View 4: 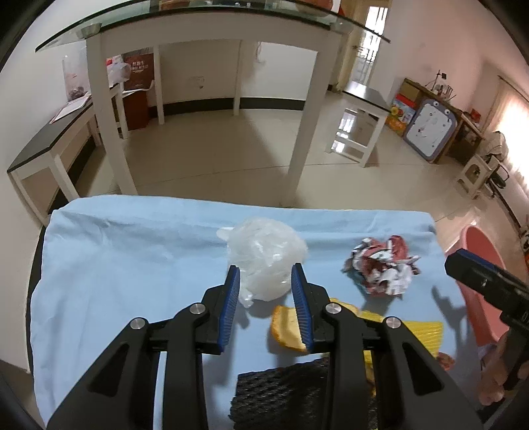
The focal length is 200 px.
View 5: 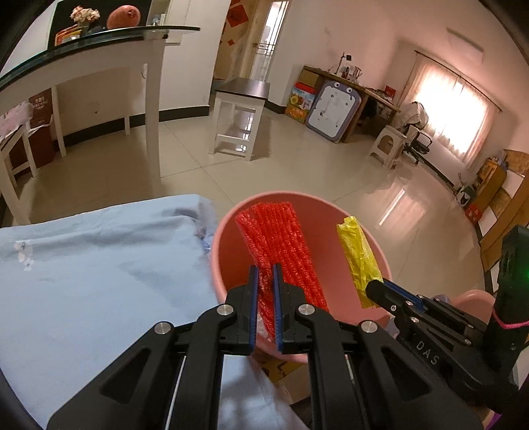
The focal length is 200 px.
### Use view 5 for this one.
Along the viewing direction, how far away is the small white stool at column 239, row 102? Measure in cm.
Its depth is about 102.5 centimeters.

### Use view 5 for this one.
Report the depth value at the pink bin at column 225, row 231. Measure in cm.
20.5 centimeters or so.

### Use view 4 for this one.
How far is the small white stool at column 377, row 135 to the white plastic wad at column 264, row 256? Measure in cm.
Estimated: 125.5 centimeters.

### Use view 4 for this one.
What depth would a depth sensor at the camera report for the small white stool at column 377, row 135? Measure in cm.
103.9 centimeters from the camera.

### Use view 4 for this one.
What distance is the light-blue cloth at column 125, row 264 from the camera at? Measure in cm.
About 15.0 centimeters from the camera.

